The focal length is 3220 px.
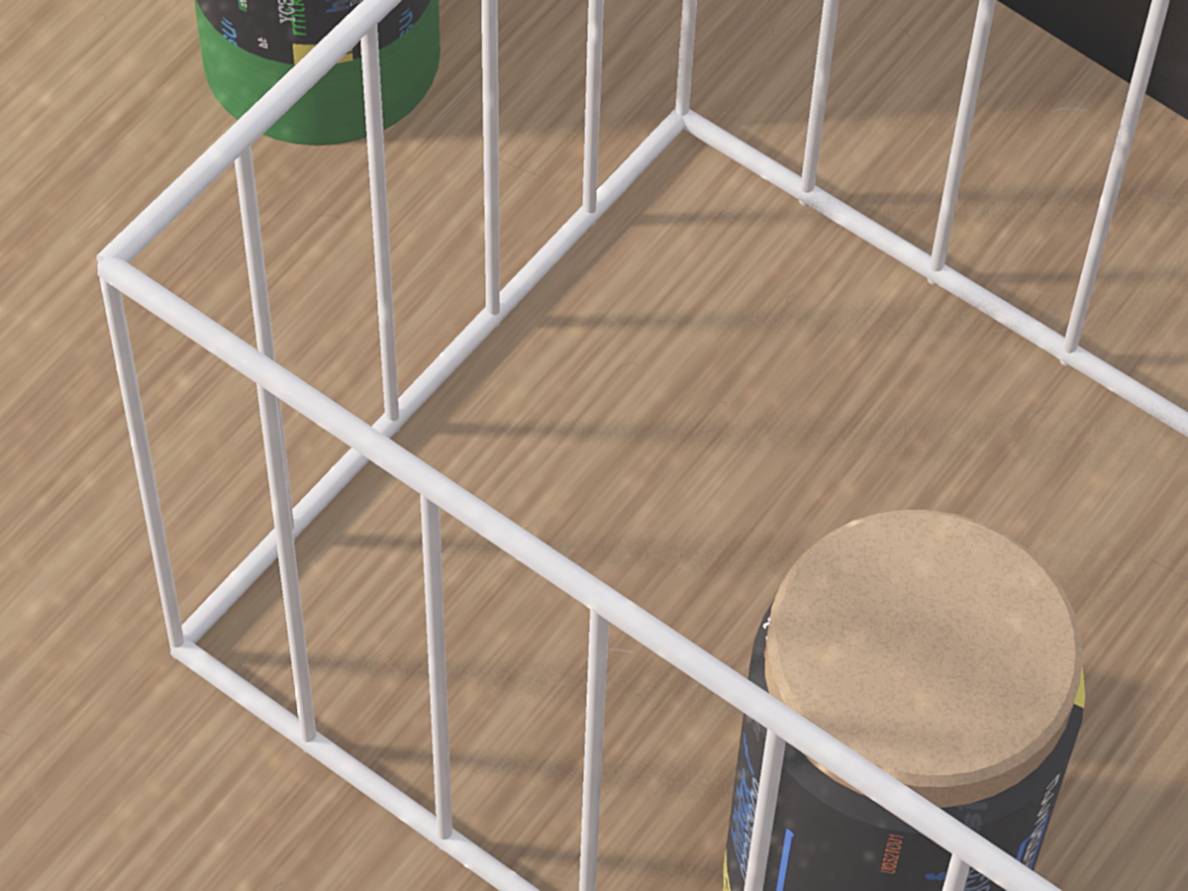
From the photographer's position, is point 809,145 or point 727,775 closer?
point 727,775

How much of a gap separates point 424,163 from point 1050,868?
0.298m

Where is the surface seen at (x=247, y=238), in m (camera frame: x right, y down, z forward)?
(-0.086, -0.052, 0.804)

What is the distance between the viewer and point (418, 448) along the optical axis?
95.1 cm

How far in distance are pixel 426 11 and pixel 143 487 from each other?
0.223 meters

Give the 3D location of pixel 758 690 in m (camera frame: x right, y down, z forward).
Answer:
(0.035, 0.053, 0.693)

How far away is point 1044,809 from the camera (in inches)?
30.61

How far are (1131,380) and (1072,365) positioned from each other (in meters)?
0.018

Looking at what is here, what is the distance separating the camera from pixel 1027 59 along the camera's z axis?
1.033 m

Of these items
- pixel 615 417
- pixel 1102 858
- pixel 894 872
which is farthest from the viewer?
pixel 615 417

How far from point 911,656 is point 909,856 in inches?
1.93

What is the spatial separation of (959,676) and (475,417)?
0.245 metres

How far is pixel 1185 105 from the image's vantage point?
101.7cm

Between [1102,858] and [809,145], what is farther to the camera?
[809,145]

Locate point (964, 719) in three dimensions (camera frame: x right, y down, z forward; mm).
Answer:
(86, 63, 747)

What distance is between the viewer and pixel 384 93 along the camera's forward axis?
99.8 centimetres

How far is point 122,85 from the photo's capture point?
1020 mm

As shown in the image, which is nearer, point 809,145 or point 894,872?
point 894,872

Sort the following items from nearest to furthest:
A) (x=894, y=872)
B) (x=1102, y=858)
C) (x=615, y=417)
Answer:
(x=894, y=872) → (x=1102, y=858) → (x=615, y=417)

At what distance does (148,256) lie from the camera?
985mm

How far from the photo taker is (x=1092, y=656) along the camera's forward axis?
0.918 meters

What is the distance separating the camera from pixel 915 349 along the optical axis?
3.191ft

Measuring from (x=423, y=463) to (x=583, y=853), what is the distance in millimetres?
142
